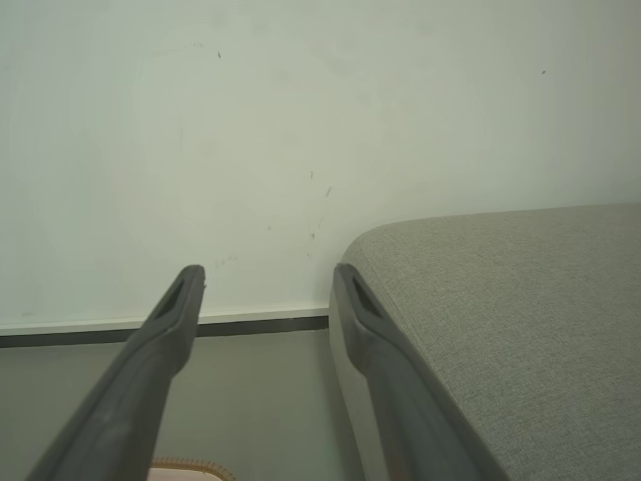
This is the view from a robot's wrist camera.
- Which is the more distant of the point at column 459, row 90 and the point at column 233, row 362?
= point at column 233, row 362
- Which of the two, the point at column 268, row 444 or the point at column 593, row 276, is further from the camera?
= point at column 268, row 444
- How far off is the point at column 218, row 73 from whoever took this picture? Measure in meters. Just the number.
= 0.520
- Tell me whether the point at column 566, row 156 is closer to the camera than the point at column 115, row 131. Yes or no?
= No.
